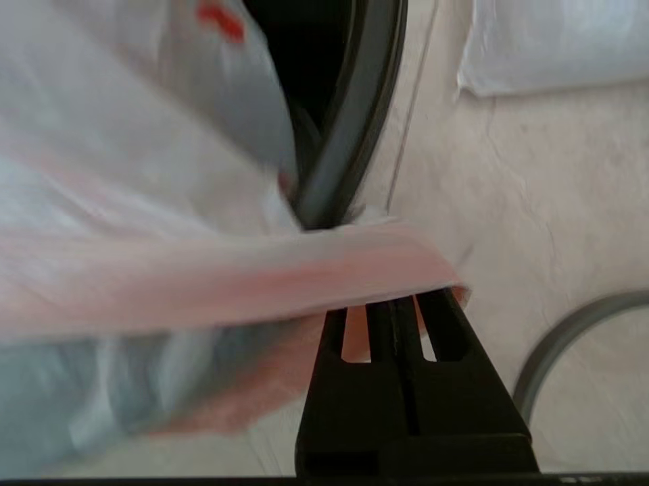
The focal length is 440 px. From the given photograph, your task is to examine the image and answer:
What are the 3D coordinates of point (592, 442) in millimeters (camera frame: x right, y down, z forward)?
(218, 162, 341)

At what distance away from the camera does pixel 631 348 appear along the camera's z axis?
1.125 ft

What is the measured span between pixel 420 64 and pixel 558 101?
4.77 inches

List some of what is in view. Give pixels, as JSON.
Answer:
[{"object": "grey hoop", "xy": [622, 316]}]

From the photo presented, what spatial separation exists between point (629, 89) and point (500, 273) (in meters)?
0.191

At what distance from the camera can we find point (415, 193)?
14.31 inches

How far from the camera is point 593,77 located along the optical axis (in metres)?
0.327

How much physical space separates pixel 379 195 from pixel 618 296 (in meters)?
0.214

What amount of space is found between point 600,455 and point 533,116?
284 mm

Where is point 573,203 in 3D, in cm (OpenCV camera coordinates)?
(20.9, -3.3, 35.5)

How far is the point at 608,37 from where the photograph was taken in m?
0.300

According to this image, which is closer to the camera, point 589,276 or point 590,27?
point 590,27

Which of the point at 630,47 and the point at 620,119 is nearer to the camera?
the point at 630,47

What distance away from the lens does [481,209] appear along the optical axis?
36.0cm

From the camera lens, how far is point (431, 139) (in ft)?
1.196

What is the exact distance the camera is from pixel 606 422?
1.118ft

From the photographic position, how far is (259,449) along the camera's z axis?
14.14 inches
